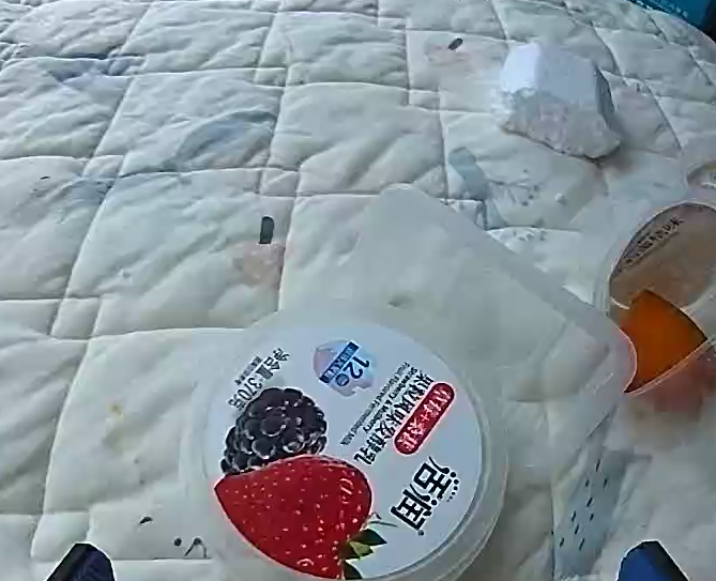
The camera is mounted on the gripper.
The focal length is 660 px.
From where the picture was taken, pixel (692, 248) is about 0.218 m away.
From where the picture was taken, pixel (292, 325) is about 0.191 m away.
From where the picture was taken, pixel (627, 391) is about 0.209 m away.
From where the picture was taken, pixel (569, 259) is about 0.257 m away.
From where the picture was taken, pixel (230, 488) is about 0.162 m away.
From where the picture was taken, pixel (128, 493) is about 0.174 m away.
